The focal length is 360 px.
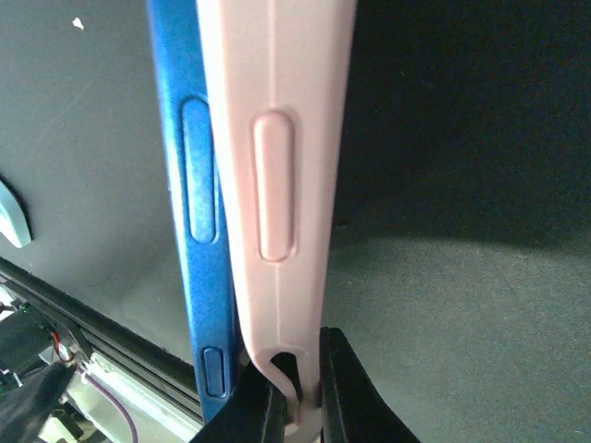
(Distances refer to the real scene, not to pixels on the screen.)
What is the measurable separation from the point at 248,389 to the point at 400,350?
0.085m

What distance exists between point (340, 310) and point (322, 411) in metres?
0.070

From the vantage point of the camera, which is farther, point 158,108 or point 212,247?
point 158,108

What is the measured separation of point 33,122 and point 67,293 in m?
0.221

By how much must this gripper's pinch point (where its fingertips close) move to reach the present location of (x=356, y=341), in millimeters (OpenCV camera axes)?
(23, 15, 49)

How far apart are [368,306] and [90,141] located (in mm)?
158

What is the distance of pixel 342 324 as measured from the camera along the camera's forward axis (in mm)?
144

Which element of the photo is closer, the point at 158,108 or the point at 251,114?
the point at 251,114

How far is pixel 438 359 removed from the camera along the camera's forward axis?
125 mm

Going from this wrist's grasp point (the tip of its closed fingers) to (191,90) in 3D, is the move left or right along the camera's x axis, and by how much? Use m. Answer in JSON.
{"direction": "left", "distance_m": 0.016}

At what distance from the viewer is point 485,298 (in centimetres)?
10.2

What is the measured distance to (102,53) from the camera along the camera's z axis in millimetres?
142

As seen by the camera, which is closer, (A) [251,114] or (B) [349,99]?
(A) [251,114]

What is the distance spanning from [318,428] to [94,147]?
0.172 m

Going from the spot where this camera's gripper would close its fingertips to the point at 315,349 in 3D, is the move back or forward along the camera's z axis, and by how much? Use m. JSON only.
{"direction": "back", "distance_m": 0.031}

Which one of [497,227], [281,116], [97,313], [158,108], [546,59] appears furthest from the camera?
[97,313]

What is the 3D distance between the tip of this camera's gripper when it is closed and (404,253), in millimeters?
42

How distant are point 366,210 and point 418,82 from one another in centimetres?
4.0

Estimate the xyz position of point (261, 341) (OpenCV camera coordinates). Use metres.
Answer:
(-0.005, 0.021, 0.062)

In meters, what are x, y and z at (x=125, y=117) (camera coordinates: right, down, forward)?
(-0.072, -0.045, 0.155)

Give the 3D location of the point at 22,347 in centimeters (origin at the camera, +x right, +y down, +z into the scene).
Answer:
(-32.7, 15.2, 43.4)

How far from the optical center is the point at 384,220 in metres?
0.108

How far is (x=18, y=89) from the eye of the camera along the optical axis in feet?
0.649

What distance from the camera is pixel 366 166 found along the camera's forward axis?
10.2cm

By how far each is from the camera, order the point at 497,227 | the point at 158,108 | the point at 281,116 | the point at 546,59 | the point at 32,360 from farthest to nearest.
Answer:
the point at 32,360
the point at 158,108
the point at 497,227
the point at 546,59
the point at 281,116

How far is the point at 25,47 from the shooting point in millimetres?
171

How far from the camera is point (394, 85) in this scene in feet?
0.283
